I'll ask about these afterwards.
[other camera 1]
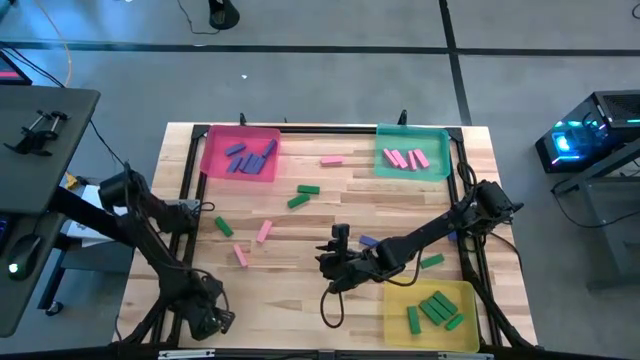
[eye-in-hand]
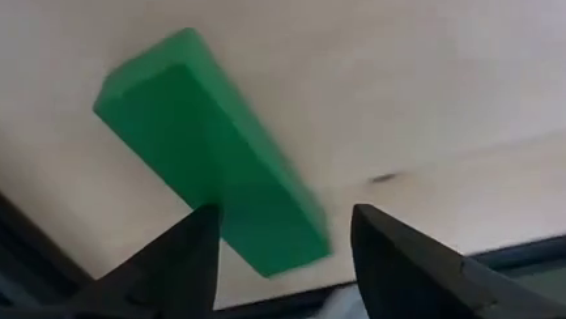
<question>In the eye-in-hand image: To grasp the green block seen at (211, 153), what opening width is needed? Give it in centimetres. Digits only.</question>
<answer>2.9</answer>
